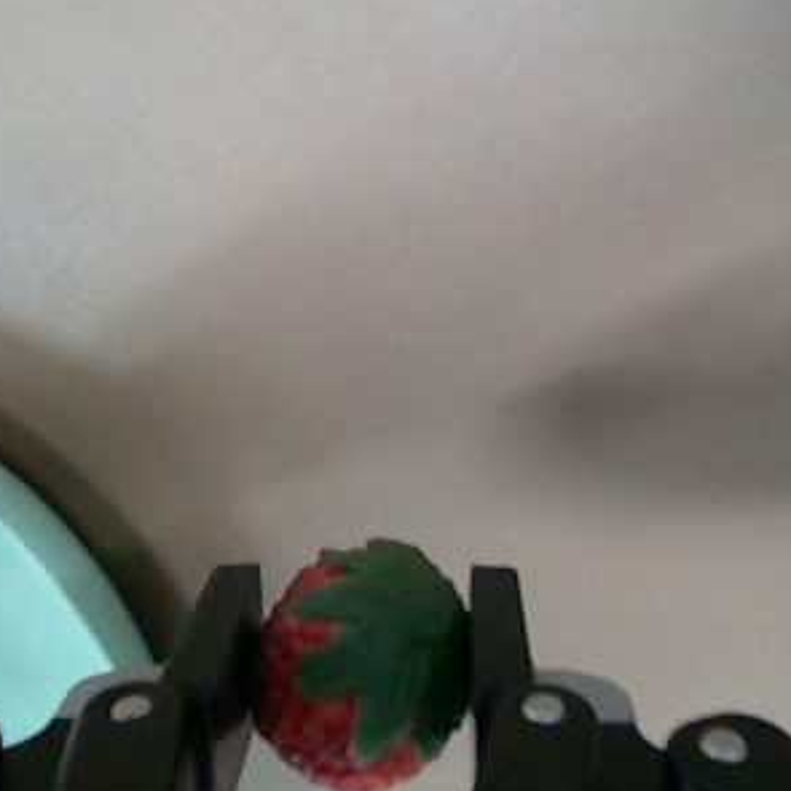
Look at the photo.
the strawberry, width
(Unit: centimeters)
approximately 2.9 cm
